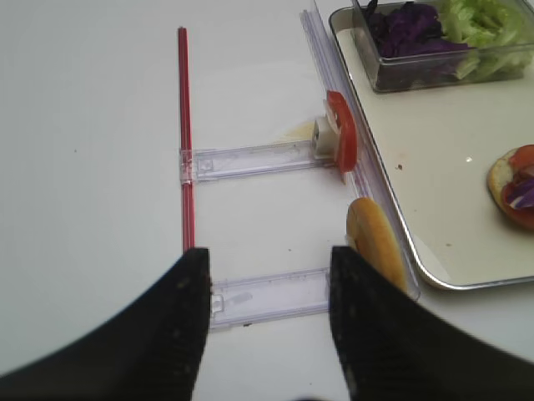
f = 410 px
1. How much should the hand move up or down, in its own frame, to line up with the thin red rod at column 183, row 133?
4.1 cm down
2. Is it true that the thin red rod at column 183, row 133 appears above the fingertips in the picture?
yes
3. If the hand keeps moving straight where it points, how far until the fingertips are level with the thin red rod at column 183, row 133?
32.0 cm
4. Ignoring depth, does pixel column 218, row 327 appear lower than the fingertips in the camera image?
yes
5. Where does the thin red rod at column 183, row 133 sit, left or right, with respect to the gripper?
left
